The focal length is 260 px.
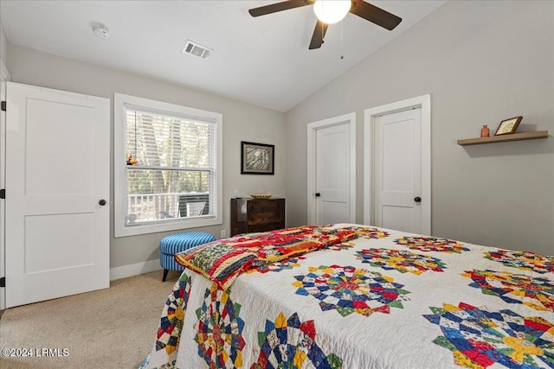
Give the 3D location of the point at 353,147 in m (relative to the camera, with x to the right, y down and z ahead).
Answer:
(1.05, -0.51, 3.59)

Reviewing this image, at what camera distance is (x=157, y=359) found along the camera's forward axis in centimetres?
132

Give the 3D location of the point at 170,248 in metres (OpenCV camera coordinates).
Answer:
(-1.17, 0.70, 2.86)

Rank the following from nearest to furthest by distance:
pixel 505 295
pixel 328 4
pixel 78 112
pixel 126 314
1. pixel 505 295
2. pixel 328 4
3. pixel 126 314
4. pixel 78 112

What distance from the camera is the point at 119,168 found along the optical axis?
2.99 metres

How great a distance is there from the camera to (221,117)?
382 cm

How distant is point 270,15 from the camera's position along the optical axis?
2605 millimetres

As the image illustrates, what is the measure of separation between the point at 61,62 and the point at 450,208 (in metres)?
4.32

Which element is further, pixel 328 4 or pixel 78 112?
pixel 78 112

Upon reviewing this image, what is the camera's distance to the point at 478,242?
2.57 metres

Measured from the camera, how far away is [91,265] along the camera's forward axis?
106 inches

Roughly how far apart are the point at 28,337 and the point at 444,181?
3.88 meters

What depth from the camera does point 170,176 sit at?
3484 mm

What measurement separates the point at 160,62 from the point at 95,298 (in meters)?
2.57

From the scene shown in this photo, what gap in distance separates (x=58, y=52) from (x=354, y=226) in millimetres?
3352

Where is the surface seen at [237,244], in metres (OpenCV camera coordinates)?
(-0.22, 0.33, 1.43)

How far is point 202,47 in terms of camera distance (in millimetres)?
2828

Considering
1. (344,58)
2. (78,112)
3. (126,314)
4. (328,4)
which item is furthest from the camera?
(344,58)

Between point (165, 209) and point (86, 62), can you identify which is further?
point (165, 209)

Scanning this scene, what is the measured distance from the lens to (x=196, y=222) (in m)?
3.61

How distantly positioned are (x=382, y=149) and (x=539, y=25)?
1.72 metres

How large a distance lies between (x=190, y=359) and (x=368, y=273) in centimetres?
91

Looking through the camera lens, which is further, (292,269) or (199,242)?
(199,242)
